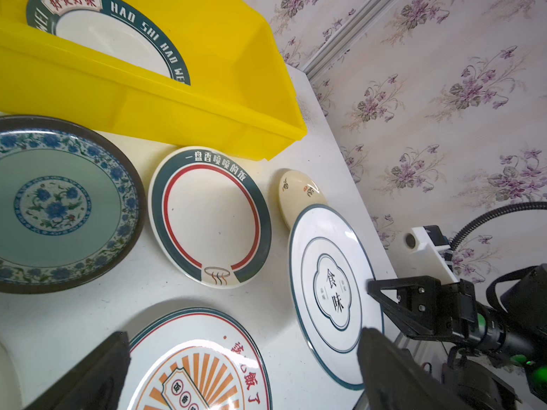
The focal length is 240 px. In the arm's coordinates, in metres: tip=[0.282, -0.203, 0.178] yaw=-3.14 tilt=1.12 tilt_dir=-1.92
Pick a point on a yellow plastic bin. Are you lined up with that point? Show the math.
Yellow plastic bin: at (33, 73)
Where the gripper would land if lowered straight down: (138, 353)
Error right in the picture ≈ -0.131 m
Error up in the picture ≈ 0.172 m
Picture right, in the arm's axes = (cos(yaw), sin(yaw)) = (cos(-3.14), sin(-3.14)) = (-1.000, -0.002)
Picture up, in the arm's axes = (-sin(yaw), cos(yaw)) = (0.002, -1.000)
Move = error right · picture right + error up · picture up = -0.131 · (-1.000, -0.002) + 0.172 · (0.002, -1.000) = (0.131, -0.172) m
New position = tip + move = (0.282, -0.203) + (0.131, -0.172) = (0.413, -0.375) m
Length of the move = √(0.131² + (-0.172)²) = 0.216 m
Lined up (within 0.02 m)? 0.216 ≥ 0.02, so no
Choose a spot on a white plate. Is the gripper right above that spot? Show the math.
White plate: at (331, 269)
Where the gripper would land if lowered straight down: (138, 353)
Error right in the picture ≈ 0.180 m
Error up in the picture ≈ 0.079 m
Picture right, in the arm's axes = (cos(yaw), sin(yaw)) = (cos(-3.14), sin(-3.14)) = (-1.000, -0.002)
Picture up, in the arm's axes = (-sin(yaw), cos(yaw)) = (0.002, -1.000)
Move = error right · picture right + error up · picture up = 0.180 · (-1.000, -0.002) + 0.079 · (0.002, -1.000) = (-0.180, -0.079) m
New position = tip + move = (0.282, -0.203) + (-0.180, -0.079) = (0.102, -0.282) m
Length of the move = √((-0.180)² + (-0.079)²) = 0.197 m
Lined up (within 0.02 m)? 0.197 ≥ 0.02, so no
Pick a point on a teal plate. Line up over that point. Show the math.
Teal plate: at (29, 194)
Where the gripper would land if lowered straight down: (138, 353)
Error right in the picture ≈ -0.114 m
Error up in the picture ≈ 0.110 m
Picture right, in the arm's axes = (cos(yaw), sin(yaw)) = (cos(-3.14), sin(-3.14)) = (-1.000, -0.002)
Picture up, in the arm's axes = (-sin(yaw), cos(yaw)) = (0.002, -1.000)
Move = error right · picture right + error up · picture up = -0.114 · (-1.000, -0.002) + 0.110 · (0.002, -1.000) = (0.114, -0.110) m
New position = tip + move = (0.282, -0.203) + (0.114, -0.110) = (0.396, -0.313) m
Length of the move = √(0.114² + (-0.110)²) = 0.158 m
Lined up already (within 0.02 m)? 0.158 ≥ 0.02, so no
